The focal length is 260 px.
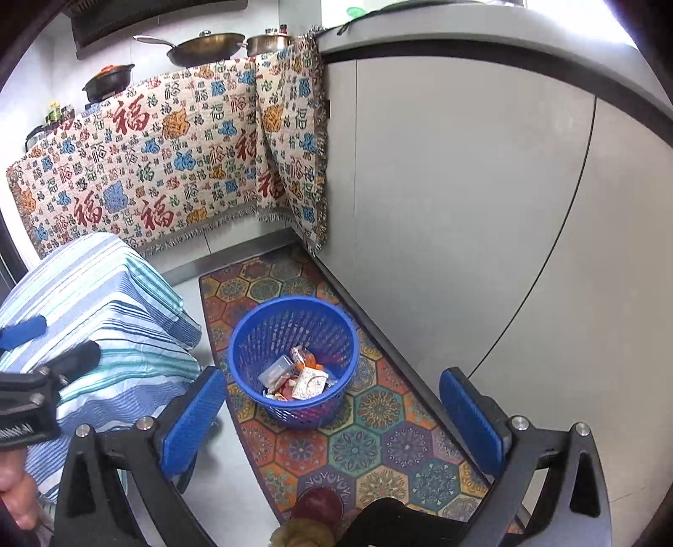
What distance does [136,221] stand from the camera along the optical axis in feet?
2.203

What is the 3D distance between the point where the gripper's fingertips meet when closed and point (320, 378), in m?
0.448

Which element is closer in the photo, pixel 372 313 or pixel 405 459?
pixel 405 459

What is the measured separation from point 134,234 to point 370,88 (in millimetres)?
847

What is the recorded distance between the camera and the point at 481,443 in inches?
2.42

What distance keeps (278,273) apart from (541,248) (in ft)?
2.972

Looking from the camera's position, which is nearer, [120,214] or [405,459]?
[405,459]

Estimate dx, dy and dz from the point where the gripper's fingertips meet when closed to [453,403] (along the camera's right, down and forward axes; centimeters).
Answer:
(4.5, 0.7, -4.5)

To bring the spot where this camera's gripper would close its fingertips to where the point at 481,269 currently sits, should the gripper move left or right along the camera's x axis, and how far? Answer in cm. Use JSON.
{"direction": "right", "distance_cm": 23.3}

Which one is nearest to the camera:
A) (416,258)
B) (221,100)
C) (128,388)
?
(128,388)

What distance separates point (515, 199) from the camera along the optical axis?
267mm

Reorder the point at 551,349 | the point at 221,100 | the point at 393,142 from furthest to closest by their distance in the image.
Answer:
the point at 221,100 → the point at 393,142 → the point at 551,349

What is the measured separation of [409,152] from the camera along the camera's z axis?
38.3cm

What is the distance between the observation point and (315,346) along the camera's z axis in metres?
0.646

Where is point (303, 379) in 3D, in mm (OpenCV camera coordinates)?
(-63, 199, 550)

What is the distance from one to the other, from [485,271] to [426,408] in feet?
1.356

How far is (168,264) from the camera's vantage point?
2.875ft

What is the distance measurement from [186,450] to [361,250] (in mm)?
604

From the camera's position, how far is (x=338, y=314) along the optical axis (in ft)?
1.713

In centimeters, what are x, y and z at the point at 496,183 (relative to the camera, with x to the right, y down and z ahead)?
(22.6, -14.6, 28.1)

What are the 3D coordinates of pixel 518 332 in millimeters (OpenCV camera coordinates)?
(312, 70, 348)

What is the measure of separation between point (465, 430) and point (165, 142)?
910 millimetres

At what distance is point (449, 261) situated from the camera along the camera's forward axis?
405mm

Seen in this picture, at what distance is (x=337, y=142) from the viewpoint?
53.8 cm

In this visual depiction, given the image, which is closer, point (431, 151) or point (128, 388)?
point (128, 388)

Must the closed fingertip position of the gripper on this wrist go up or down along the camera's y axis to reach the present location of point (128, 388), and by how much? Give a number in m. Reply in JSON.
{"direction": "down", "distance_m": 0.090}

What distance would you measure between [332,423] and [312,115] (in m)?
0.748
